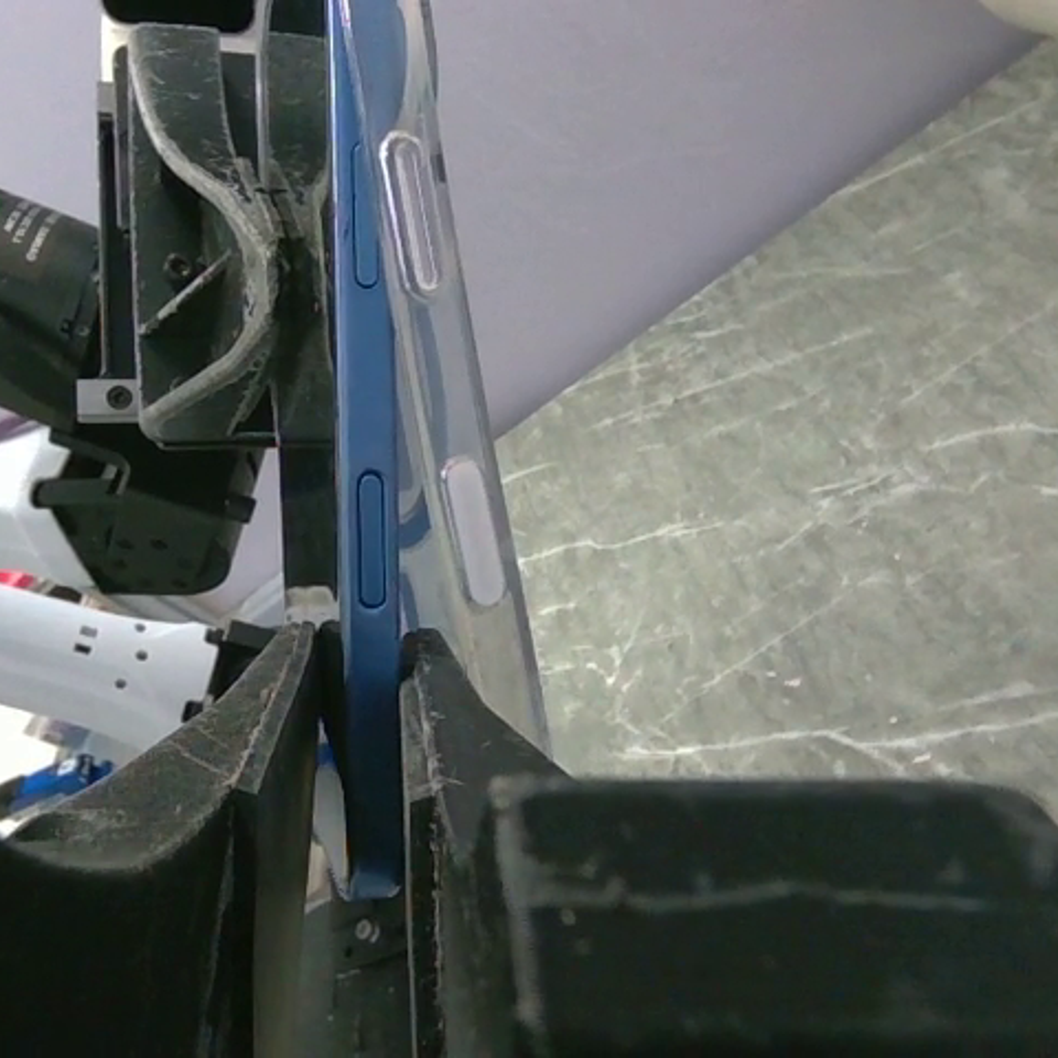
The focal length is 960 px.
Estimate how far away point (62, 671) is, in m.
0.479
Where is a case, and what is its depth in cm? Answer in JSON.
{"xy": [459, 578], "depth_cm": 14.9}
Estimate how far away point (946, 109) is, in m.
0.576
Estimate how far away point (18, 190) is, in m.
0.664
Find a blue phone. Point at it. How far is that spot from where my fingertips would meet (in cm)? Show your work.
Where the fingertips would meet: at (366, 645), depth ≈ 14.9 cm
Blue phone: at (355, 292), depth ≈ 13.6 cm
Ahead = object depth - fingertip depth = 13.6 - 14.9 = -1.3 cm
Right of the fingertips ≈ -0.1 cm
Down from the fingertips ≈ -5.2 cm
Total distance = √(ahead² + right² + down²) = √((-1.3)² + (-0.1)² + (-5.2)²) = 5.4 cm
